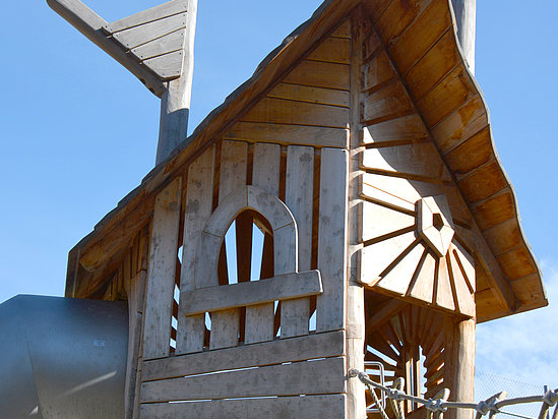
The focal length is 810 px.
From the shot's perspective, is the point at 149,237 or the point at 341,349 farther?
the point at 149,237

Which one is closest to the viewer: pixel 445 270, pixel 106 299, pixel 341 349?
pixel 341 349

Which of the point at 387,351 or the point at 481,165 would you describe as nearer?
the point at 481,165

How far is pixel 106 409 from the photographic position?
695 centimetres

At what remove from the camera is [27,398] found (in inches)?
263

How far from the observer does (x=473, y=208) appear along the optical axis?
7.72m

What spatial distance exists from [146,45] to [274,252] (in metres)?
3.65

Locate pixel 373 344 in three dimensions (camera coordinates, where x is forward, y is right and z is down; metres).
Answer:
(9.87, 1.15, 1.64)

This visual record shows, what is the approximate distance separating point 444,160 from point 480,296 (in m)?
1.64

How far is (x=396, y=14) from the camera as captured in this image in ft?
22.9

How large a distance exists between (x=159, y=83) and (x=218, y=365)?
12.5 feet

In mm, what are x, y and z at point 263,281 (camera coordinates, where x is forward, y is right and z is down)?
(6321, -120, 562)

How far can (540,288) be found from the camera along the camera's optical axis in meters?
8.10

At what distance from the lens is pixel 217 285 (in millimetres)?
6530

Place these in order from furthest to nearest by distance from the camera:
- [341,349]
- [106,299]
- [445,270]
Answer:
[106,299] → [445,270] → [341,349]

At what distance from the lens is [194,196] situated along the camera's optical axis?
6.95 meters

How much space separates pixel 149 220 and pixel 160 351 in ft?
4.22

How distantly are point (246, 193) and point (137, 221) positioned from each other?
1170mm

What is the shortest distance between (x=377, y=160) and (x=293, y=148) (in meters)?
0.72

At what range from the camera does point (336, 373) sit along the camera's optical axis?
583cm

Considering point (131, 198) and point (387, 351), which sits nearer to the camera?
point (131, 198)

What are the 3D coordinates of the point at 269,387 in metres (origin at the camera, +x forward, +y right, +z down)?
(5.99, -0.07, 1.33)

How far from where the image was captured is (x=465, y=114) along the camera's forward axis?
709 centimetres
